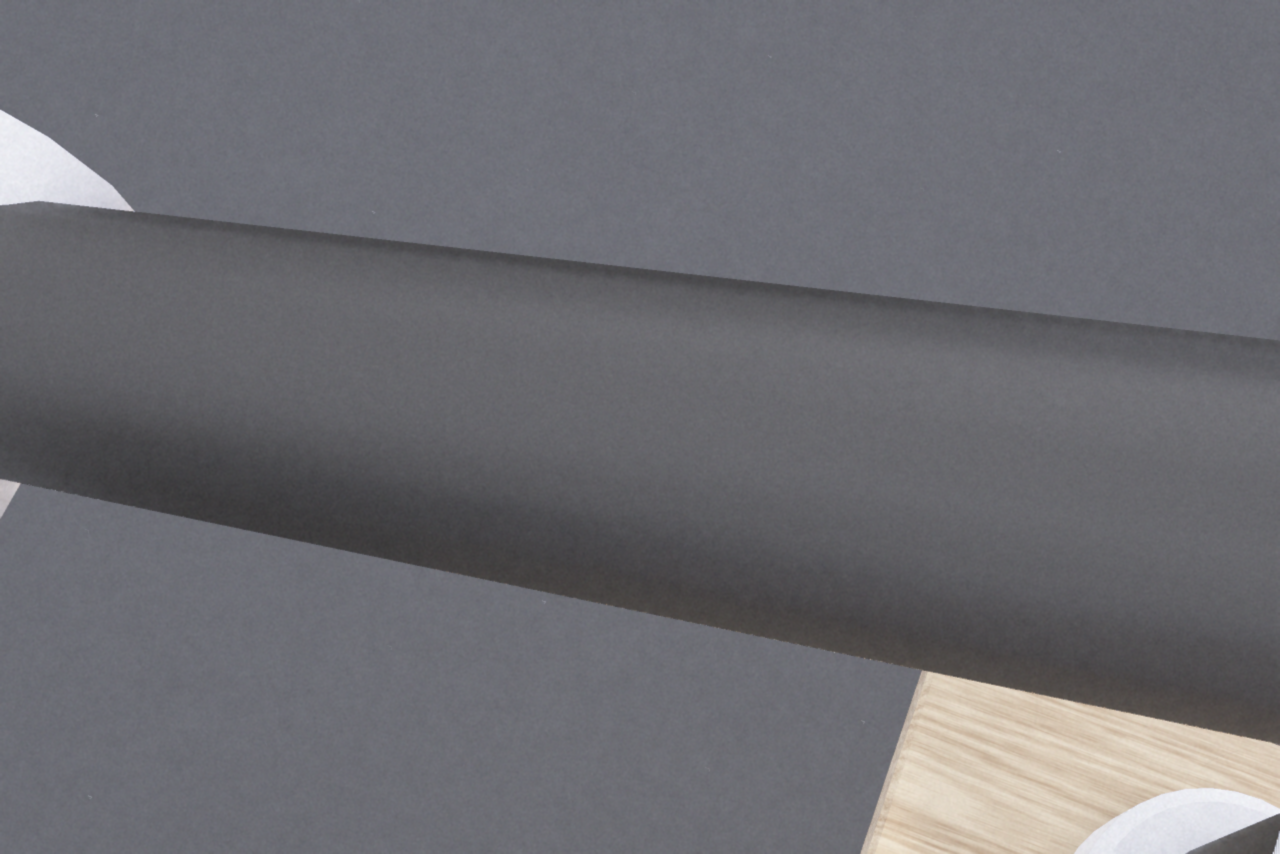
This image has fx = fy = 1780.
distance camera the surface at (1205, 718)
Its depth is about 0.191 m.

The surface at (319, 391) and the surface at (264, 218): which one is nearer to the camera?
Closer: the surface at (319, 391)

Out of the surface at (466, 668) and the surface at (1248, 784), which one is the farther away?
I'd go with the surface at (466, 668).

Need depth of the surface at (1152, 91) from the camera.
1.280 m.

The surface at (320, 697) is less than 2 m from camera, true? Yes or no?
yes

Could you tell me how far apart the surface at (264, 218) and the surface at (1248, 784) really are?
The distance is about 0.900 m.

